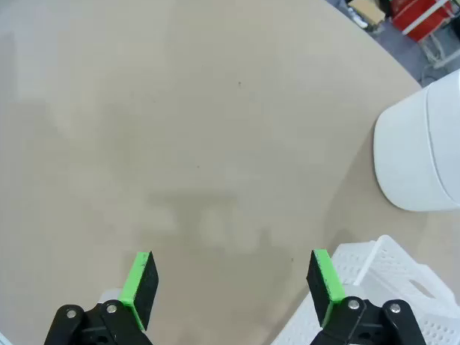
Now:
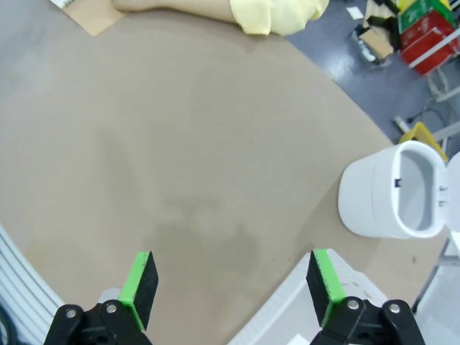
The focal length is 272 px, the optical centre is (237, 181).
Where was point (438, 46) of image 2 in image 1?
[432, 10]
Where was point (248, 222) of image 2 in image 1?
[249, 206]
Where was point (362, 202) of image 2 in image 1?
[417, 158]
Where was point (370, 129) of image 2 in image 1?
[397, 70]
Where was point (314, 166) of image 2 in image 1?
[336, 116]
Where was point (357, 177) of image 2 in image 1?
[402, 125]
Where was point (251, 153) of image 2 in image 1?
[244, 102]
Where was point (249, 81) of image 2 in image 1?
[231, 11]
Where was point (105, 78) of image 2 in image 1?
[40, 33]
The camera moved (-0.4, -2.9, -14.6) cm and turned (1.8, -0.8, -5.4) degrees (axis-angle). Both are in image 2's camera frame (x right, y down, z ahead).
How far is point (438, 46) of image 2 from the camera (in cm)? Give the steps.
Match in image 1: (432, 10)
Lens distortion: too large to triangulate
Estimated depth ≈ 138.7 cm
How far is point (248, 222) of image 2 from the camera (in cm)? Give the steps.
Match in image 1: (249, 206)
Lens distortion: small
Without the rotation = (249, 206) rotated by (-1.8, 0.8, 5.4) degrees = (250, 216)
Parallax in y = 216 - 222 = -6 px, too small to triangulate
Estimated depth ≈ 40.2 cm
